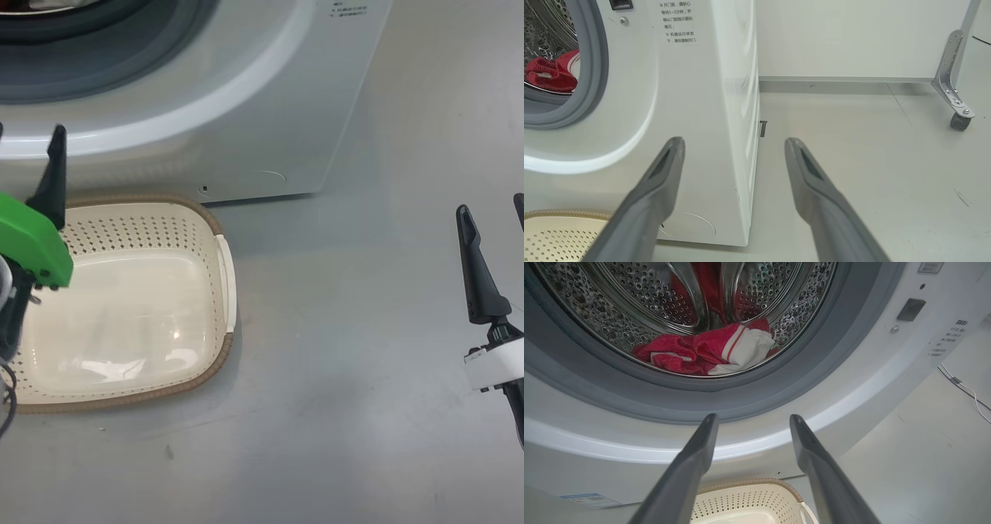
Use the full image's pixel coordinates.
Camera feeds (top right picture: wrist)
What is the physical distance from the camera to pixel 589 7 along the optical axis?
0.22m

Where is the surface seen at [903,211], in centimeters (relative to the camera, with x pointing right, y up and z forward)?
(29.7, -16.5, 57.4)

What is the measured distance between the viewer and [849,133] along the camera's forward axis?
2.514 feet

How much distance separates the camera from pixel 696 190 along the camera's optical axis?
0.37 m

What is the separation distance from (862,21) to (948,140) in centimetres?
39.1

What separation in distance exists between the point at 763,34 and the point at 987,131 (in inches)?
26.68

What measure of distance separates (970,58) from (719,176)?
1228mm

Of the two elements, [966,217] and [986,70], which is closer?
[966,217]

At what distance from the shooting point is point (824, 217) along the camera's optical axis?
0.07m

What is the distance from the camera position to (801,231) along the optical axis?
20.87 inches

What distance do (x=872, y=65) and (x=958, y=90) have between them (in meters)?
0.33

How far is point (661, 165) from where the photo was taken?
85 millimetres

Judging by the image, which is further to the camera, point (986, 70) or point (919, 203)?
point (986, 70)

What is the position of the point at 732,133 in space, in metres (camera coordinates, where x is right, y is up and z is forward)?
(-0.030, -0.002, 0.303)

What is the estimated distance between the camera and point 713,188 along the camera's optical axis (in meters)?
0.36

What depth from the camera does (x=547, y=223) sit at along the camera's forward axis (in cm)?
40.7
